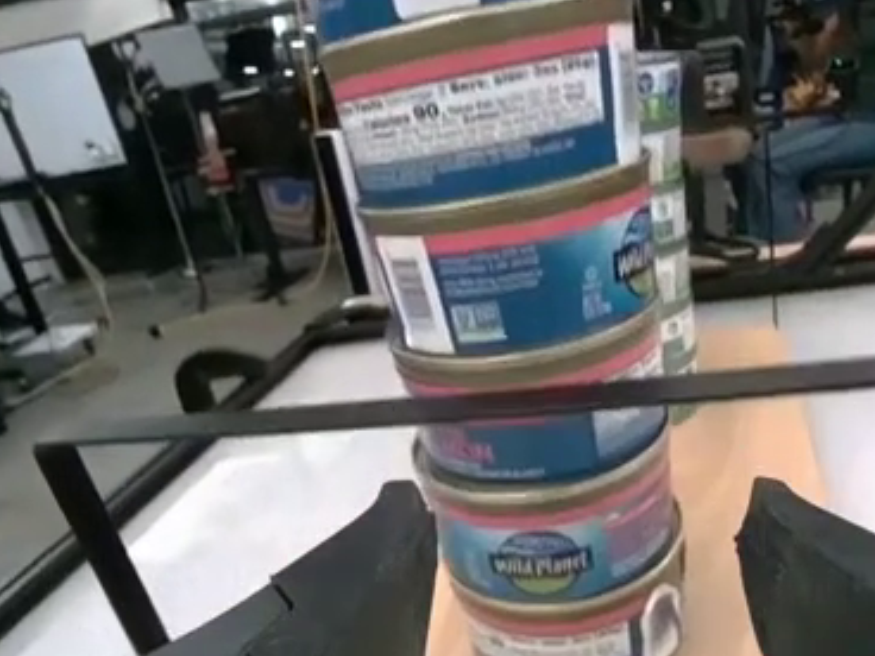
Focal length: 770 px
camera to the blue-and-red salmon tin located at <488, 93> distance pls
18.4 centimetres
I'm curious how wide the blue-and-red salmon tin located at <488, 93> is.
4.2 centimetres
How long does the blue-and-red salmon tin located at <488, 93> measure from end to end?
7.8 centimetres
